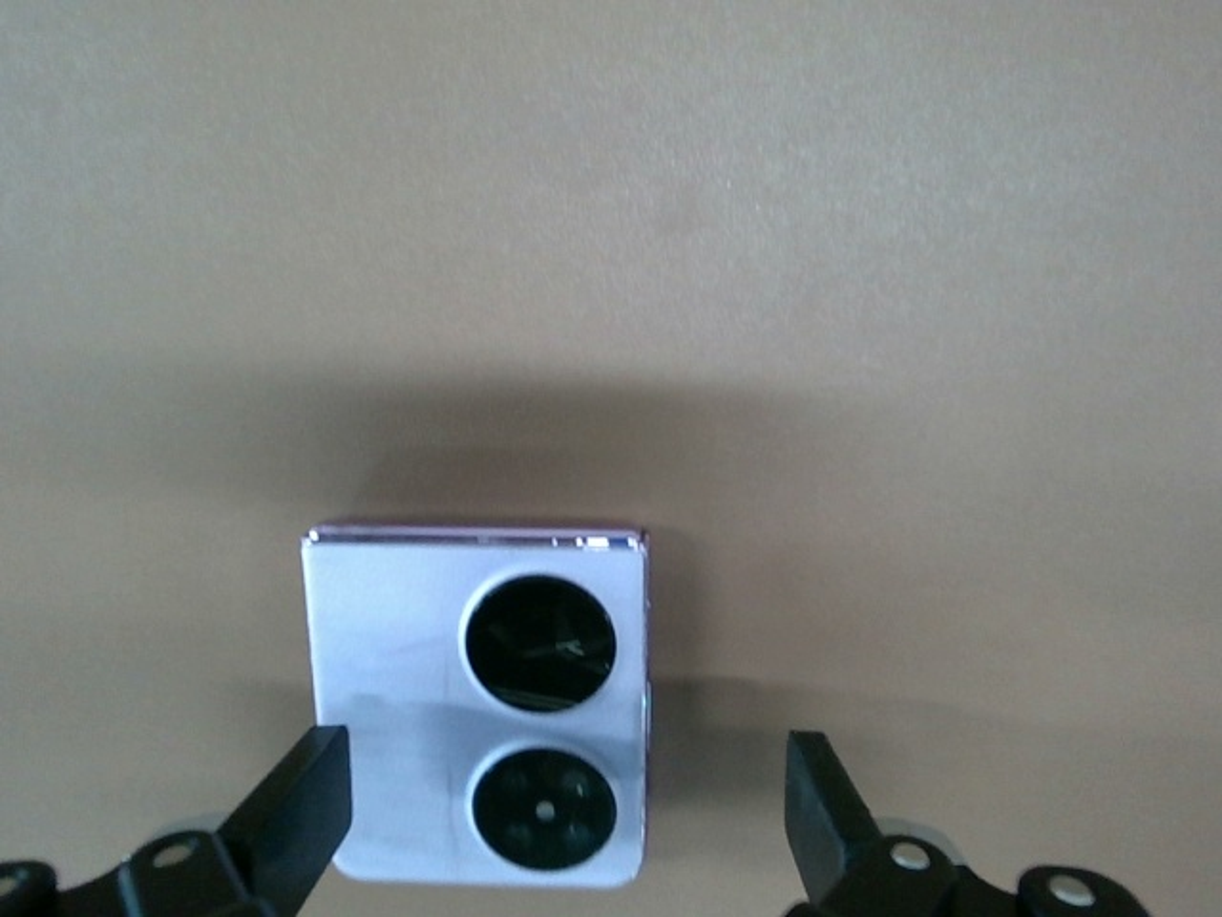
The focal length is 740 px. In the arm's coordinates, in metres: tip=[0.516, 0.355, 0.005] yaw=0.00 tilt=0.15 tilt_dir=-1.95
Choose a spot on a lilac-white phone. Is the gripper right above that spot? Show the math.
Lilac-white phone: pixel (390, 648)
Going straight down, the gripper lands at: (570, 746)
Offset right in the picture: about -0.037 m
Offset up in the picture: about 0.026 m
Picture right, in the arm's axes = (cos(yaw), sin(yaw)) = (cos(0.00), sin(0.00)) = (1.000, 0.000)
Picture up, in the arm's axes = (-sin(yaw), cos(yaw)) = (0.000, 1.000)
Move = offset right * picture right + offset up * picture up = -0.037 * (1.000, 0.000) + 0.026 * (0.000, 1.000) = (-0.037, 0.026) m
Target = tip + move = (0.516, 0.355) + (-0.037, 0.026) = (0.479, 0.381) m
Length of the move = sqrt((-0.037)^2 + 0.026^2) = 0.045 m
Lined up (within 0.02 m)? 0.045 >= 0.02, so no
